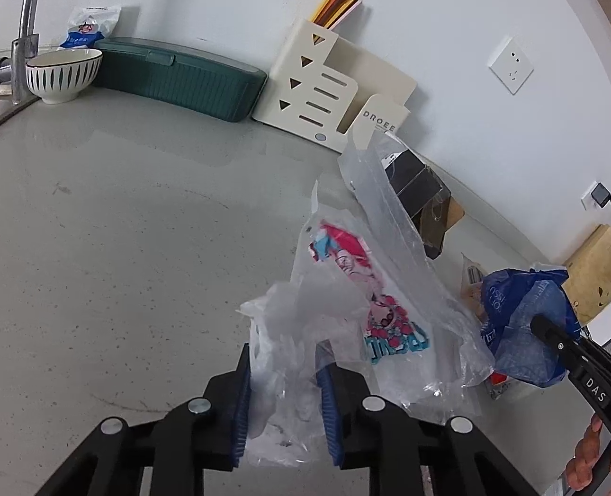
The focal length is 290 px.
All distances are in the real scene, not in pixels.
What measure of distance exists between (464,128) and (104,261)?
0.610m

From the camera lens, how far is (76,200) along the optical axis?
0.167 metres

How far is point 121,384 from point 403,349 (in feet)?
0.507

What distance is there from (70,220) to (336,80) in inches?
13.77

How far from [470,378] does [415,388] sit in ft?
0.177

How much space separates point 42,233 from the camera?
13.6cm

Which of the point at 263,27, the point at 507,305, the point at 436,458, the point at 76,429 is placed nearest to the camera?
the point at 436,458

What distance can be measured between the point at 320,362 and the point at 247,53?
0.450m

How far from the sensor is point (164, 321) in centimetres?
14.4

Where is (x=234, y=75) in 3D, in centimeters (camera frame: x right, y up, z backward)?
(-8.3, 21.5, -31.0)

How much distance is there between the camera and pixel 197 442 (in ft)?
0.196

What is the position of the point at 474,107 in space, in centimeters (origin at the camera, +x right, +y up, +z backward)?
(33.2, 28.1, -45.5)

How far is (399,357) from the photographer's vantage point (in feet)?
0.518

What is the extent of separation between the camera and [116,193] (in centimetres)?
18.9

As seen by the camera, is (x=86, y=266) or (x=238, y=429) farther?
(x=86, y=266)

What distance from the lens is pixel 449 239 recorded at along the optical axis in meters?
0.432

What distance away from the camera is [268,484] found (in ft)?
0.348

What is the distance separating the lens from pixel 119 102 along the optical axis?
11.35 inches

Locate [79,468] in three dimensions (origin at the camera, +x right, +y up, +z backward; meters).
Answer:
(-0.054, -0.052, -0.039)

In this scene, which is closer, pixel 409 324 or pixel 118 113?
pixel 409 324

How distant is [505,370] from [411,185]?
0.202 metres

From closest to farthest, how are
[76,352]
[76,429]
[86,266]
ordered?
[76,429]
[76,352]
[86,266]

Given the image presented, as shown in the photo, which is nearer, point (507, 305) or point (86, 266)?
point (86, 266)
